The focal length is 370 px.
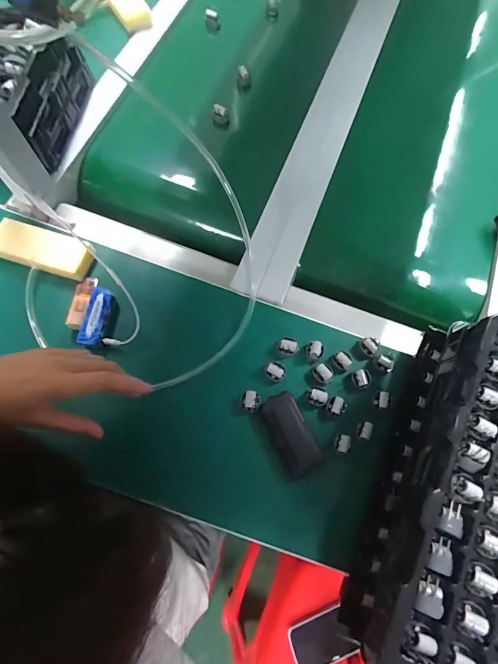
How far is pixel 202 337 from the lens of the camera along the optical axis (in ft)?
1.723

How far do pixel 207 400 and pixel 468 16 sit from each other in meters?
1.378

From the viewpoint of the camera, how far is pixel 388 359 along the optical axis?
0.487 meters

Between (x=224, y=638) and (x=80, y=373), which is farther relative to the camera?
(x=224, y=638)

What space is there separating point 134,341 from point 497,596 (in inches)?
19.20

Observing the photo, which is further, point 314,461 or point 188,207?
point 188,207

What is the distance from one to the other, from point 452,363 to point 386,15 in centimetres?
81.7

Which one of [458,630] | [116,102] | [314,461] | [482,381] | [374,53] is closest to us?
[458,630]

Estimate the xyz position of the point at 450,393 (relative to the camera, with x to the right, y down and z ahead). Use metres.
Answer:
(0.220, 0.068, 0.375)

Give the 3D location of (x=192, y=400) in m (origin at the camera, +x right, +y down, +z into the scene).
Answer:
(-0.070, 0.091, 0.486)

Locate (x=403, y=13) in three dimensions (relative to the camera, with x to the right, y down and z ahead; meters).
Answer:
(0.351, -0.711, 0.817)

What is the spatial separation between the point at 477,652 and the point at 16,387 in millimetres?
444

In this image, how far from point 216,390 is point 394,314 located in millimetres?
310

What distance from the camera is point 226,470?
1.495ft

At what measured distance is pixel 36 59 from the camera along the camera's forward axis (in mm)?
544

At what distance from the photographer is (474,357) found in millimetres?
357

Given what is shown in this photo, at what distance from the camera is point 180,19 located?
73.0cm

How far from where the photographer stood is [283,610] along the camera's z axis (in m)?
0.633

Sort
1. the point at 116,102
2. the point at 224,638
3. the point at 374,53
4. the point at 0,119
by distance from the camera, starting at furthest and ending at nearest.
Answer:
the point at 224,638 > the point at 374,53 > the point at 116,102 > the point at 0,119

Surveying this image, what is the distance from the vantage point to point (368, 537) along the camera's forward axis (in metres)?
0.399

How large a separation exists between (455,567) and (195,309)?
43.0 cm

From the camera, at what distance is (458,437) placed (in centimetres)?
33.1

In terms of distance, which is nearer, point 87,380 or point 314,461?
point 87,380
